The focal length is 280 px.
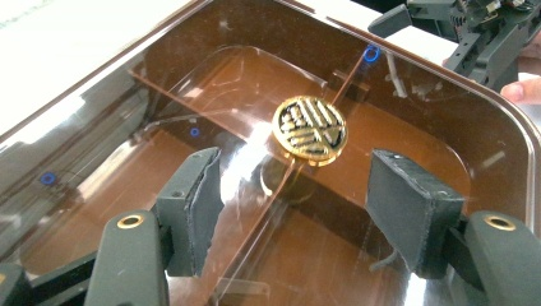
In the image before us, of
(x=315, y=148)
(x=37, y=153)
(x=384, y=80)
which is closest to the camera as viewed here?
(x=315, y=148)

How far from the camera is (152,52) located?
0.196 m

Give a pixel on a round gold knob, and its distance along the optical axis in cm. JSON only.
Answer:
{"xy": [310, 129], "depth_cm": 12.4}

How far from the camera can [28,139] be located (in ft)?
0.488

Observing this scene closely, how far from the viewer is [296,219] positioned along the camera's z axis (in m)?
0.190

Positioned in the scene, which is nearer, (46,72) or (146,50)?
(146,50)

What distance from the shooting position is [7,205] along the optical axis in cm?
15.2

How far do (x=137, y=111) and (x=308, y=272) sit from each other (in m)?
0.165

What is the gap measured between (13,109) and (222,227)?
19.5cm

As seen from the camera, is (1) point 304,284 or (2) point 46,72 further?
(2) point 46,72

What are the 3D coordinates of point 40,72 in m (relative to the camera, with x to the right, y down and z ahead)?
(-0.205, -0.072, 0.244)

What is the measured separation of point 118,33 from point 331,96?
22.3cm

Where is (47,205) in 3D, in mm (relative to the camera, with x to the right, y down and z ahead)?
(-140, 33, 172)

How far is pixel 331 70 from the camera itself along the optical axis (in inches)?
9.83

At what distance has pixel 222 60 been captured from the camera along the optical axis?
26.1 centimetres

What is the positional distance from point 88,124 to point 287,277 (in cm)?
16.0

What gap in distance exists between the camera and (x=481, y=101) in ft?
0.660

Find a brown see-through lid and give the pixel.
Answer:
[407, 128]

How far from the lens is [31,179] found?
158 millimetres
